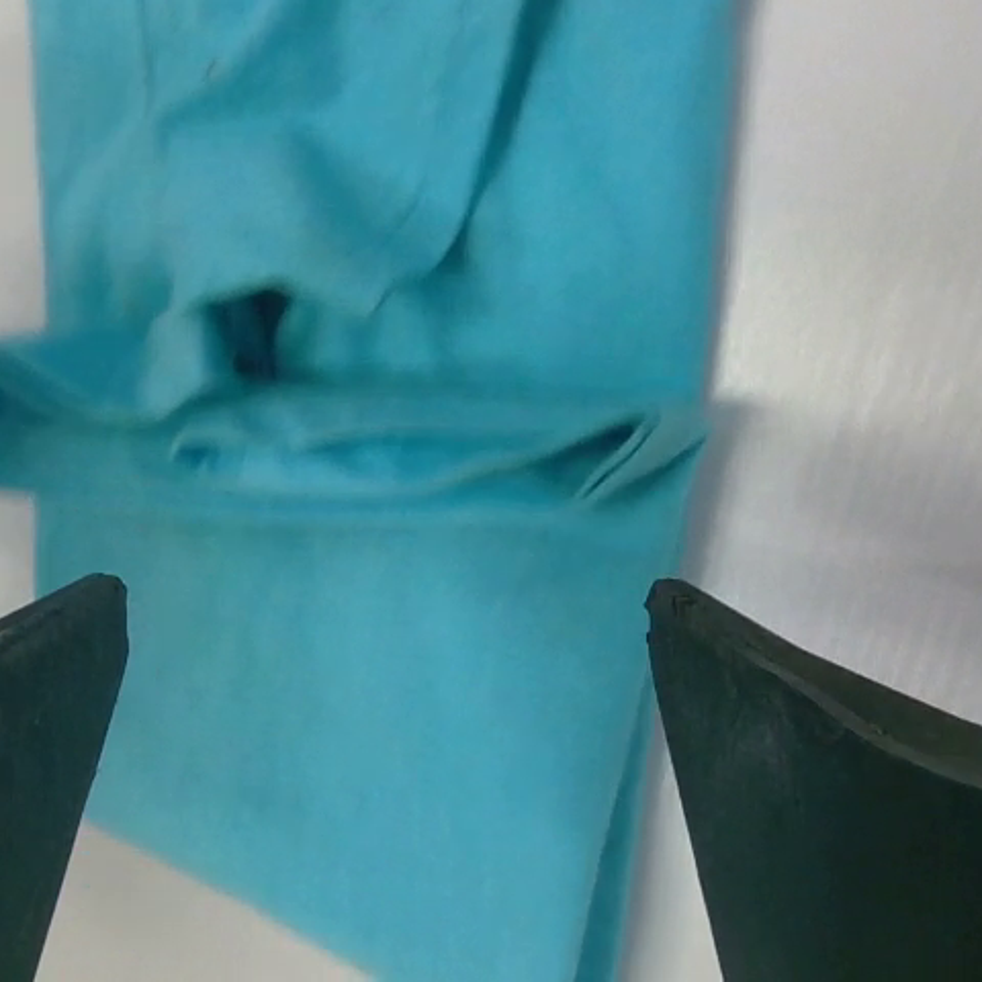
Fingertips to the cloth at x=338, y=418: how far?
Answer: 6.1 centimeters.
